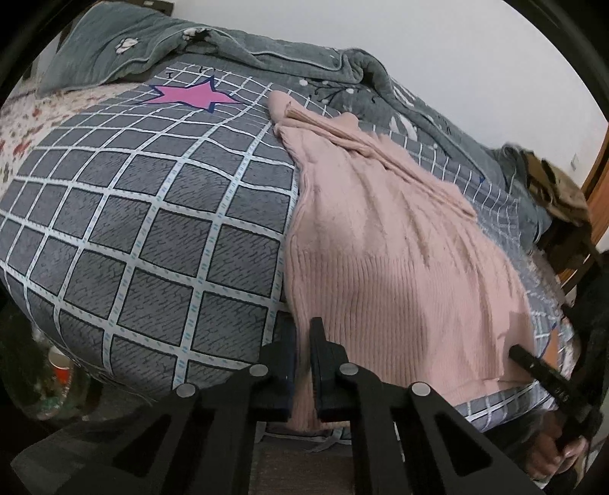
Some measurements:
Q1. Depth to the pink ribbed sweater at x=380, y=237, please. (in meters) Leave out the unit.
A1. 0.152

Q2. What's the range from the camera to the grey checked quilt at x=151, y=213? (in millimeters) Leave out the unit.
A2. 116

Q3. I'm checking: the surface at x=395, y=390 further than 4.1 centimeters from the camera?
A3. yes

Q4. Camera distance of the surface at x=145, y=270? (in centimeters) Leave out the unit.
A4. 10.6

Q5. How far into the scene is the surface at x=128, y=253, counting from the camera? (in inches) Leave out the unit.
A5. 4.1

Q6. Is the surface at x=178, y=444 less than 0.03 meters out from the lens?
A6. no

